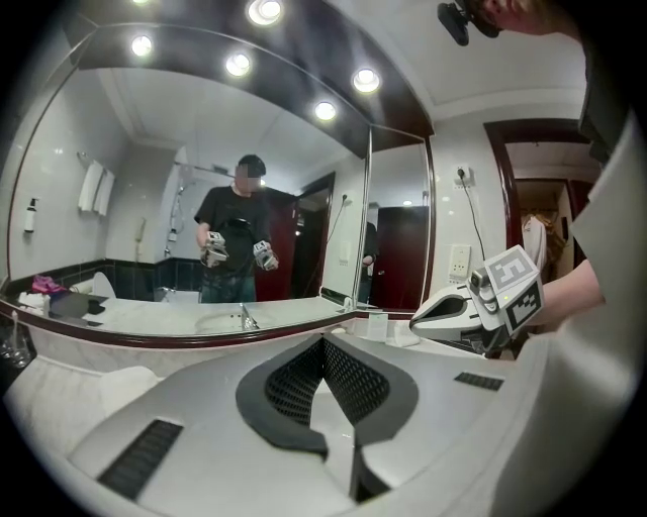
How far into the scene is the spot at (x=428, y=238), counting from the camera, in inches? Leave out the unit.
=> 27.1
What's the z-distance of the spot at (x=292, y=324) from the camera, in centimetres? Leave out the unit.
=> 47.6
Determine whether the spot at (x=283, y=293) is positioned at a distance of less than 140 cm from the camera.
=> No.
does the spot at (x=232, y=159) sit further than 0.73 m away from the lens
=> Yes.
